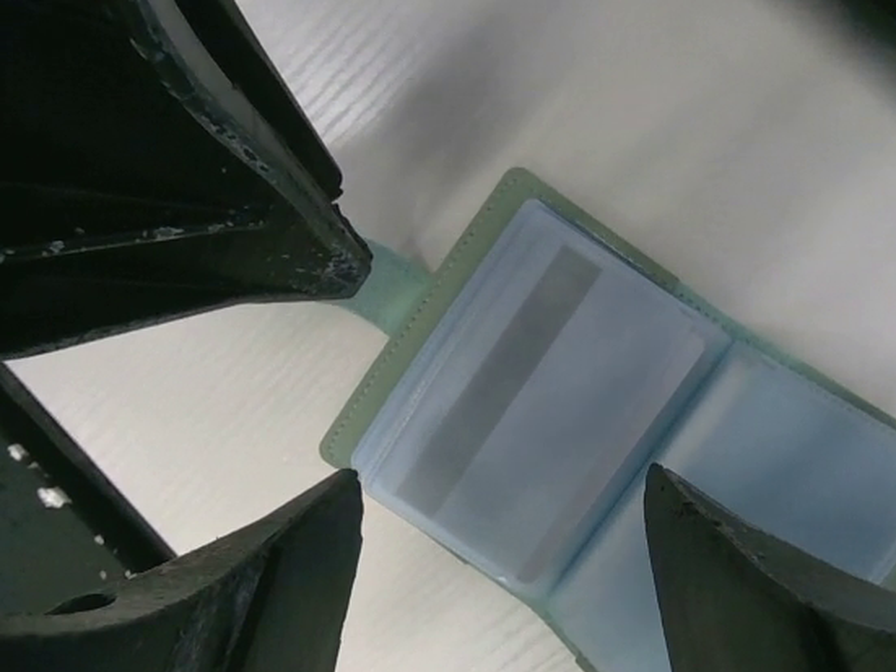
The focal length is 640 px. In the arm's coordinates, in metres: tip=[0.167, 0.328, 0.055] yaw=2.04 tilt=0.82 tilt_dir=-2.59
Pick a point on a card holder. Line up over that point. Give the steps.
Card holder: at (555, 365)
Going straight down, the gripper lands at: (516, 460)
Offset right in the image ≈ 0.011 m
Offset up in the image ≈ 0.027 m
Image right, in the arm's axes = (cos(yaw), sin(yaw)) = (cos(2.04), sin(2.04)) = (-0.452, 0.892)
Image up, in the arm's axes = (-sin(yaw), cos(yaw)) = (-0.892, -0.452)
Move = offset right · image right + offset up · image up = 0.011 · (-0.452, 0.892) + 0.027 · (-0.892, -0.452) = (-0.029, -0.002) m
New position = tip + move = (0.167, 0.328) + (-0.029, -0.002) = (0.138, 0.326) m
Length of the move = √((-0.029)² + (-0.002)²) = 0.029 m
Lined up to begin with (within 0.02 m)? 0.029 ≥ 0.02, so no
